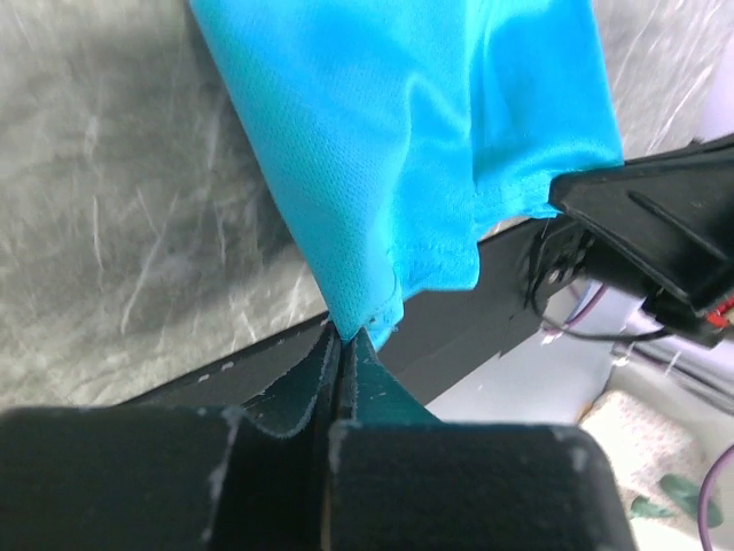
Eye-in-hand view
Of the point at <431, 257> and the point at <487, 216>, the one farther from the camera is the point at <487, 216>.
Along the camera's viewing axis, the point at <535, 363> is 46.9 centimetres out.
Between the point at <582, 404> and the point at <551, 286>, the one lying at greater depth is the point at <582, 404>.
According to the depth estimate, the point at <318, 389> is 8.9 centimetres from the camera.
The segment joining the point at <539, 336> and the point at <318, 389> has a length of 40.3 centimetres.
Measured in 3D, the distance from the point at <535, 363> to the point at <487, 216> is 30.5 centimetres.
